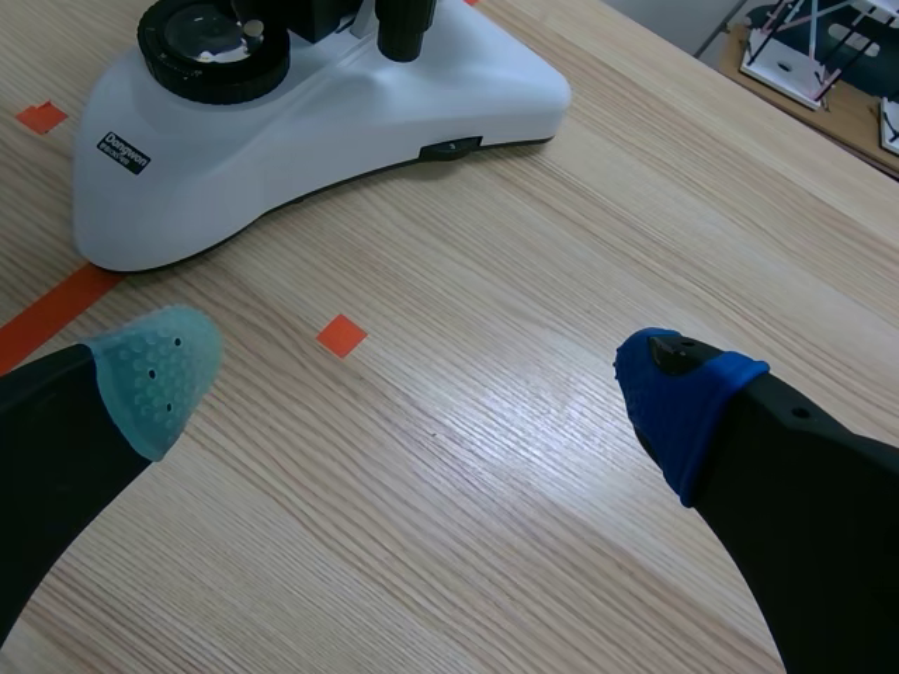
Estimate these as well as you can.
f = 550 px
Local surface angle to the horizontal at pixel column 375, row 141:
89°
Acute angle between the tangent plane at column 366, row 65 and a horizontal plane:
28°
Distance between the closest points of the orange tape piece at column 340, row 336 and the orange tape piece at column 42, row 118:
194 mm
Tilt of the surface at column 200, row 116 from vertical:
61°
